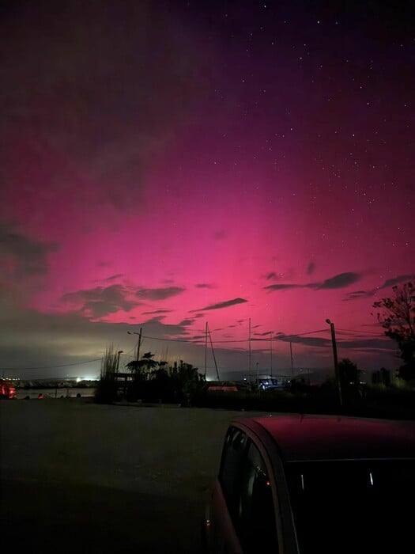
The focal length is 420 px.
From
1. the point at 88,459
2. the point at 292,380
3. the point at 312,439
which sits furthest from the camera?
the point at 292,380

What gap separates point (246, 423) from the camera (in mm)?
2916

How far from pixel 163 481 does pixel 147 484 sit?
33 cm

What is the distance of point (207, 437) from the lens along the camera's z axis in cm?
992

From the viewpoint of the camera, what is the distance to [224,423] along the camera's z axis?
35.5 feet

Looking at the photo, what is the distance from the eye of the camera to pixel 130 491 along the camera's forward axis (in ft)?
22.2

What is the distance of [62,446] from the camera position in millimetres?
9617

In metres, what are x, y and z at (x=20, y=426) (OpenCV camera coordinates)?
(-5.09, 4.05, 11.30)

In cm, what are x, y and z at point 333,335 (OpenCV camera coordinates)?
(714, 330, 2361)

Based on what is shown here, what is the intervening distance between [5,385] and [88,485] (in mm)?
18249

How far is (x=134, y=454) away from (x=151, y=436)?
1.17 meters

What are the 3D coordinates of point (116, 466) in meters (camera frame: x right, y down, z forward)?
(-1.84, 3.83, 8.42)

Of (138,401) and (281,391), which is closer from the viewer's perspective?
(138,401)

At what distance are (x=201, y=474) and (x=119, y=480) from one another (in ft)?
4.98

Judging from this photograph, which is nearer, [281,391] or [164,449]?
[164,449]

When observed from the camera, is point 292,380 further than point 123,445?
Yes

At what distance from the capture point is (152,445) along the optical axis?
9688mm

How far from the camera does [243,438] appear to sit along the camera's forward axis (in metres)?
2.81

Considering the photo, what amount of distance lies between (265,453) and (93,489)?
5.74 metres

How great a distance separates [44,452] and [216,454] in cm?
387

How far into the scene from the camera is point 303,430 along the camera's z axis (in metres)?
2.44

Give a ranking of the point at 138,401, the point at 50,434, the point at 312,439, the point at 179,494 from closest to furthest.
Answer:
the point at 312,439, the point at 179,494, the point at 50,434, the point at 138,401

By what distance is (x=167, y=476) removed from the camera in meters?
7.73
